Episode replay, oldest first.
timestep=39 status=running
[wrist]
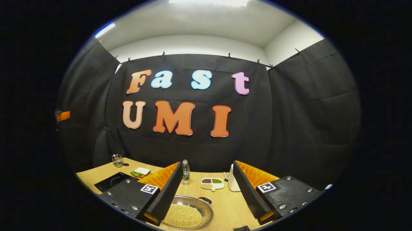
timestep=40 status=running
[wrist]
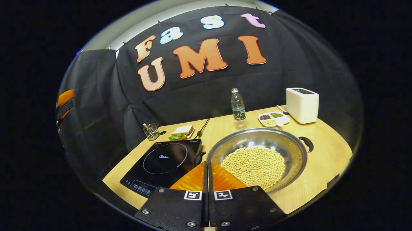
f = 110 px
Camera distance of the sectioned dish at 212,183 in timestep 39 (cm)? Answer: 55.3
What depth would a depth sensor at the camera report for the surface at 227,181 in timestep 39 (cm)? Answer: 58.1
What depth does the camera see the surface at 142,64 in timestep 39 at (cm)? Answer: 89.1
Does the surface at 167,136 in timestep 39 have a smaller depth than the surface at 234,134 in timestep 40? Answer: no
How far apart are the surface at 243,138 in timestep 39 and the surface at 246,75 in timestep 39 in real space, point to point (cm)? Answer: 74.9
